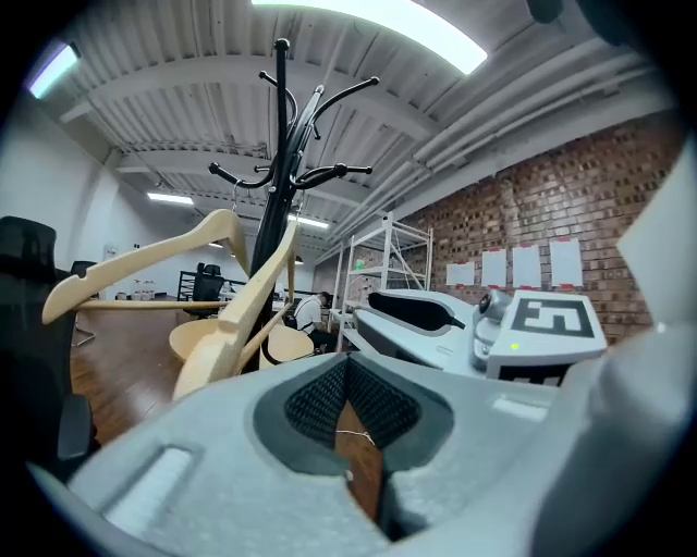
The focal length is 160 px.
Operator: Find which of the surface at (x=459, y=198) and the surface at (x=415, y=219) lies farther from the camera.
Robot: The surface at (x=415, y=219).
Operator: how much deeper in the frame is the surface at (x=432, y=224) than the surface at (x=279, y=218)
Robot: 1.49 meters.
Operator: Camera-to-surface at (x=398, y=207) range?
Robot: 2.50 meters.
Operator: Work out how far the surface at (x=320, y=190) is from the camera's viewpoint.
Robot: 2.41 meters.
